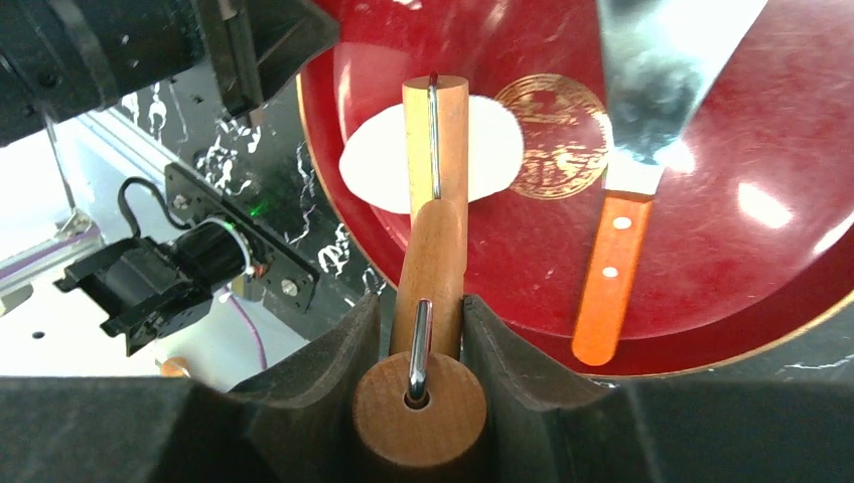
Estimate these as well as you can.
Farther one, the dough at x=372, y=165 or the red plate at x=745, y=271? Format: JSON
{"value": "dough"}
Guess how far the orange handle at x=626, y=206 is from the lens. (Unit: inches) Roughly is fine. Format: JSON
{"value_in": 9}
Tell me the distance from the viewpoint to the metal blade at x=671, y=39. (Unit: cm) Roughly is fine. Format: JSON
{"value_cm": 19}
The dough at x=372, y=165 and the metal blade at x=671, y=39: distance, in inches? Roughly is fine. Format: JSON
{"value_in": 7}
